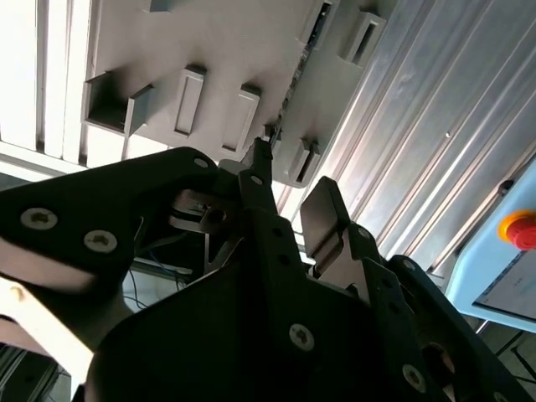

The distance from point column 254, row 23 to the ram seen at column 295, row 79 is 2 inches.
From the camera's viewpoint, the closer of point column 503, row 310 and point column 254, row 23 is point column 254, row 23.
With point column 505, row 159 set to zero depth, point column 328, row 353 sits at -9 inches.
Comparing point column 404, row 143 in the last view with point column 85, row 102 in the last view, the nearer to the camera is point column 85, row 102 in the last view.
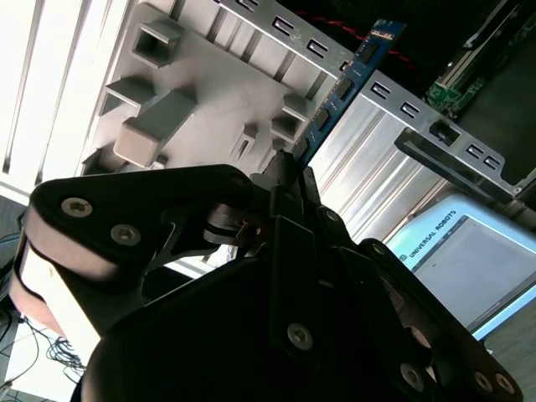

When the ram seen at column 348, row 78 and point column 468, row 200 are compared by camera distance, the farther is point column 468, row 200.
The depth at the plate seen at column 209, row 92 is 14 inches.
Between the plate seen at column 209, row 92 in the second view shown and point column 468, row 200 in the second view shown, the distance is 13 inches.
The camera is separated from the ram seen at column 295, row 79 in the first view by 11 inches.
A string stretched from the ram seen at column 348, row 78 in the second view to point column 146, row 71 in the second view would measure 10 inches.
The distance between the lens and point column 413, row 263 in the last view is 17 inches.
